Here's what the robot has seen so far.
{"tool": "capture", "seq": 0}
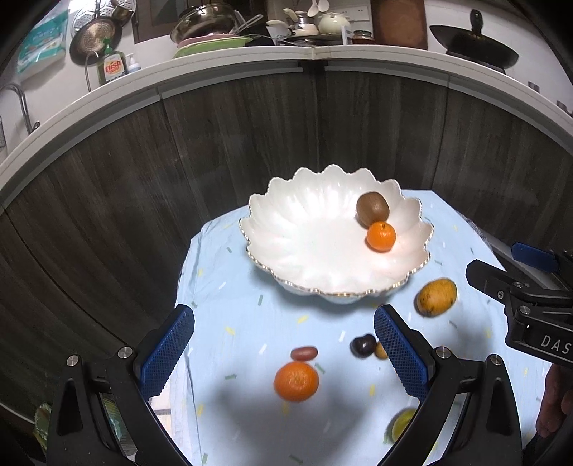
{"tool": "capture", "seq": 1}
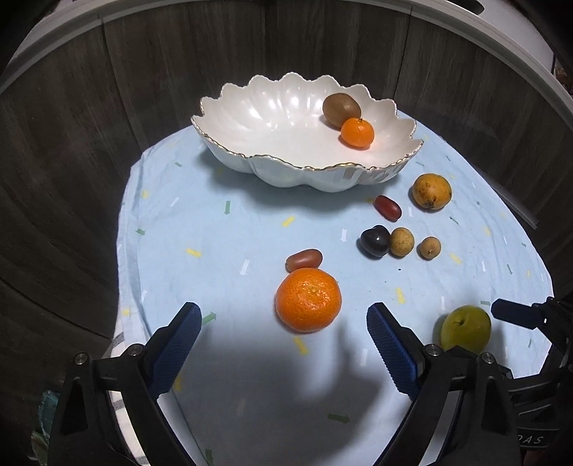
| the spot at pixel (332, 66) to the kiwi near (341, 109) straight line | 0.31 m |
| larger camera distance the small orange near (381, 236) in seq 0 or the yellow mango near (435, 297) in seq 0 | The small orange |
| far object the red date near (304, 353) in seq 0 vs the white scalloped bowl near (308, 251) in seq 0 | The white scalloped bowl |
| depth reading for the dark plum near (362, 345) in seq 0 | 0.21 m |
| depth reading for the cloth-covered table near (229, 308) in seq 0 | 0.28 m |
